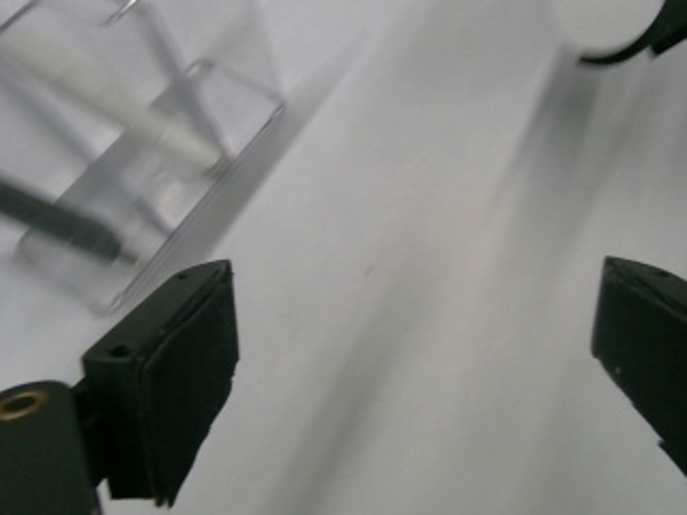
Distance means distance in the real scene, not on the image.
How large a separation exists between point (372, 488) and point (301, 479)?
2.4 centimetres

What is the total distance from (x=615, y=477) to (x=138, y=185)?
219mm

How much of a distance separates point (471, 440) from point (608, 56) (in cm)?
13.6

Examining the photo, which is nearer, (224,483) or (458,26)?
(224,483)

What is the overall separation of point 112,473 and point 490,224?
6.28 inches

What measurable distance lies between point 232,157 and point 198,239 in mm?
41

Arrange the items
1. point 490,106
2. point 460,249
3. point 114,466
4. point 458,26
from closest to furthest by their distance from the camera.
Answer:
point 114,466
point 460,249
point 490,106
point 458,26

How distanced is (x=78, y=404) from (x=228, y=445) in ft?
0.363

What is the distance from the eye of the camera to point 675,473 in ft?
0.487

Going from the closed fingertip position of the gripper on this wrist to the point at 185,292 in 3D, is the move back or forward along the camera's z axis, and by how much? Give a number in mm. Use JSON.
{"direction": "back", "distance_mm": 28}

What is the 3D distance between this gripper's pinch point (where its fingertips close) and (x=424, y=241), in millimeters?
80

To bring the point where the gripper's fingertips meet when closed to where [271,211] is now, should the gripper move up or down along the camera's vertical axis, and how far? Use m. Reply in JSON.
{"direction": "up", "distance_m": 0.027}

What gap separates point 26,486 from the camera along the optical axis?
5.0cm

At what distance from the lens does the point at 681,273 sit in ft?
0.569

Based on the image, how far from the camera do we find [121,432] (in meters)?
0.067

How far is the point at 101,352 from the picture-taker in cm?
6.6

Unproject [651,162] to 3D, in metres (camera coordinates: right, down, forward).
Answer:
(0.133, -0.041, 0.193)

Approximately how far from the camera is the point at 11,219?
0.515 feet

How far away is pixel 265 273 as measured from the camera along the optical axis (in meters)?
0.191

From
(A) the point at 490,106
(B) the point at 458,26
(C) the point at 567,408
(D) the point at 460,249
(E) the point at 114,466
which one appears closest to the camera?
(E) the point at 114,466

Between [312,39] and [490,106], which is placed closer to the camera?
[490,106]

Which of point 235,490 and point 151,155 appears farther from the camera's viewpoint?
point 151,155

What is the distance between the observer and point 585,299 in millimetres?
174

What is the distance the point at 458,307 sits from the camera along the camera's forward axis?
0.582 feet

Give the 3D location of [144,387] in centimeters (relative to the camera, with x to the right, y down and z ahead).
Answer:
(-2.7, 1.8, 6.5)

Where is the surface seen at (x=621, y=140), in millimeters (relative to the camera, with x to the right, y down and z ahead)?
(123, -52, 199)

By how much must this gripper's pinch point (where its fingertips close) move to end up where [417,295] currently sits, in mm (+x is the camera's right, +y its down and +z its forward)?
(14, 7, 68)
